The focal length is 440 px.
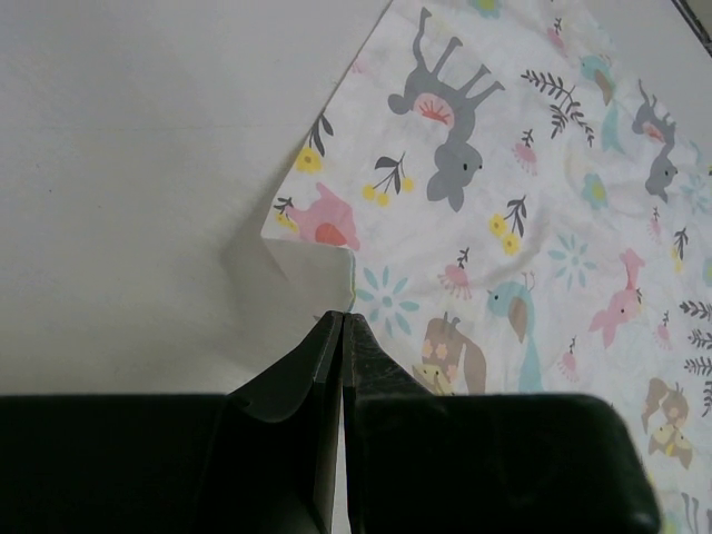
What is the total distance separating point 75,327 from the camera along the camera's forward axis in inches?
6.38

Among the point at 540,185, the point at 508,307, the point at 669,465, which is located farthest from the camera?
the point at 669,465

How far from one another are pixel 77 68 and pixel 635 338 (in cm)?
36.2

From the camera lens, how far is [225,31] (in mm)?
197

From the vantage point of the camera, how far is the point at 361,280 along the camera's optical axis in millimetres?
213

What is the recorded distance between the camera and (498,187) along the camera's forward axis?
0.265 meters

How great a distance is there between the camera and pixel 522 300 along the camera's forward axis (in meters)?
0.255

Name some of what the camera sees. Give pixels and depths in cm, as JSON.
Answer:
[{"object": "cloth", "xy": [522, 189], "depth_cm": 27.5}]

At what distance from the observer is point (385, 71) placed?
0.771 feet

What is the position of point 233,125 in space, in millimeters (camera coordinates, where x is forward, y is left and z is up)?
(195, 57, 67)

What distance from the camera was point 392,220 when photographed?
0.748 ft

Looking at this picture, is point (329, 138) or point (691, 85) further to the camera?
point (691, 85)

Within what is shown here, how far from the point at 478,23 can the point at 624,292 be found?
0.208 meters

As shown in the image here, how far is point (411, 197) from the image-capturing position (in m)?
0.235

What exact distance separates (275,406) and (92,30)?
0.597 feet

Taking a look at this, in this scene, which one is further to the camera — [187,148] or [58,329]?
[187,148]

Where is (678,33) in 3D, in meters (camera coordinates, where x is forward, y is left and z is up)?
(0.387, -0.286, 0.215)
